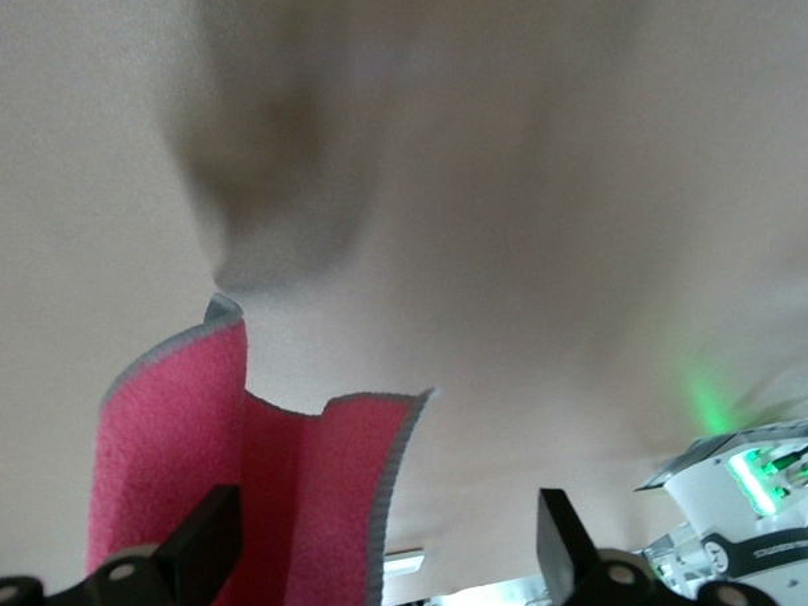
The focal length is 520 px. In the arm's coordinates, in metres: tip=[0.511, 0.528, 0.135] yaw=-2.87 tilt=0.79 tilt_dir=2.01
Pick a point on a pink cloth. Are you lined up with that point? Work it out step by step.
Pink cloth: pixel (183, 430)
Spot straight below the gripper: (389, 467)
Offset right in the picture ≈ -0.066 m
Offset up in the picture ≈ 0.010 m
Picture right, in the arm's axes = (cos(yaw), sin(yaw)) = (cos(-2.87), sin(-2.87)) = (-0.963, -0.268)
Picture up, in the arm's axes = (-sin(yaw), cos(yaw)) = (0.268, -0.963)
Move = offset right * picture right + offset up * picture up = -0.066 * (-0.963, -0.268) + 0.010 * (0.268, -0.963) = (0.066, 0.008) m
New position = tip + move = (0.511, 0.528) + (0.066, 0.008) = (0.577, 0.536) m
Length of the move = sqrt(0.066^2 + 0.008^2) = 0.066 m
Lined up (within 0.02 m)? 0.066 >= 0.02, so no
